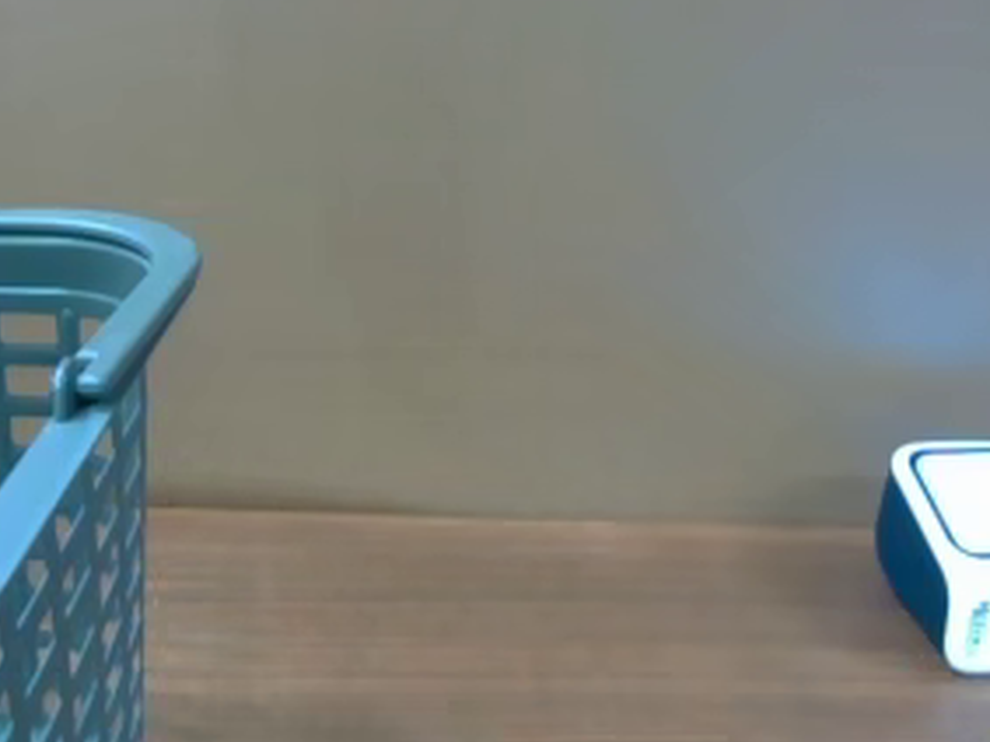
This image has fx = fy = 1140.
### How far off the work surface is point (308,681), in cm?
Around 0.0 centimetres

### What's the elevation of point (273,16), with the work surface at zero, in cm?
Around 32.6 centimetres

